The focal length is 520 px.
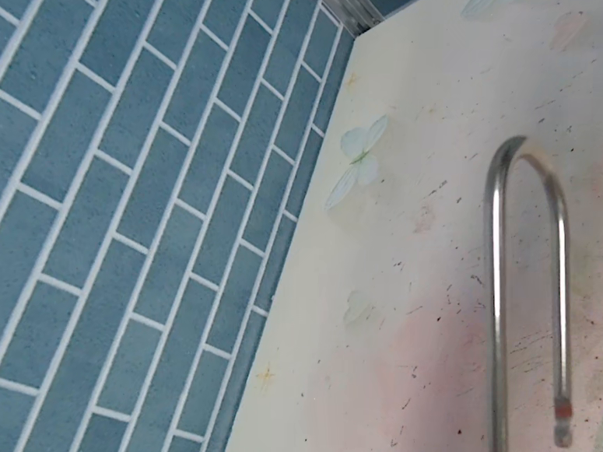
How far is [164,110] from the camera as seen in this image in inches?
25.03

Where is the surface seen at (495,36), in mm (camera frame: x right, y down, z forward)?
(193, -172, 528)

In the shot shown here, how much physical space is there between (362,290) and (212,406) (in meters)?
0.227

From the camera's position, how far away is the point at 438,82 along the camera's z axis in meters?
0.572

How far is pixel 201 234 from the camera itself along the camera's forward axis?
634 mm

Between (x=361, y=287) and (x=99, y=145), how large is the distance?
11.18 inches

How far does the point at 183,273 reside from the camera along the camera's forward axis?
0.614 m

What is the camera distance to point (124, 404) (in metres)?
0.555

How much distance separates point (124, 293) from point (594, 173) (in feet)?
1.485

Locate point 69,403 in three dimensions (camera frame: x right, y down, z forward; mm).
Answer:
(-210, 158, 529)

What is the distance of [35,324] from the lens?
529 millimetres

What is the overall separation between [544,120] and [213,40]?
0.407 metres

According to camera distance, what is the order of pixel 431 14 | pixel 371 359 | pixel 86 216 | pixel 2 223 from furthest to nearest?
1. pixel 431 14
2. pixel 86 216
3. pixel 2 223
4. pixel 371 359

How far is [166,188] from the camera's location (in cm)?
62.0

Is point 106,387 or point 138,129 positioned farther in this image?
point 138,129

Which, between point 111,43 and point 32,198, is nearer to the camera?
point 32,198

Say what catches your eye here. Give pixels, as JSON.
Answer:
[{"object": "long silver shackle", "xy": [530, 277]}]

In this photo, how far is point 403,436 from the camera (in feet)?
1.253
